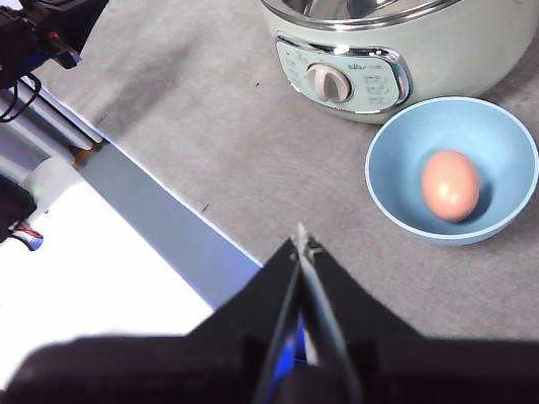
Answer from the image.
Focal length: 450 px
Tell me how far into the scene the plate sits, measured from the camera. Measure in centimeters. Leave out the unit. 37.0
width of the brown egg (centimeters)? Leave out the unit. 4.3
